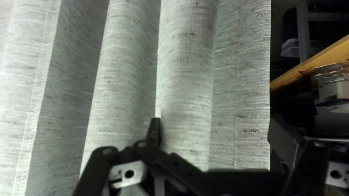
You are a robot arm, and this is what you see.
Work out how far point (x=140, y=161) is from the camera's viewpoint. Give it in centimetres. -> 11.0 centimetres
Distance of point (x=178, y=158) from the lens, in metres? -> 0.096 metres
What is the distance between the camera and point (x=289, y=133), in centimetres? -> 13.0 centimetres
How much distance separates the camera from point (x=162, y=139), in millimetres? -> 157 millimetres
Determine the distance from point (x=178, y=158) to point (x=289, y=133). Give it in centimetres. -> 8.1 centimetres
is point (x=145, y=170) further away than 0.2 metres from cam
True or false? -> False
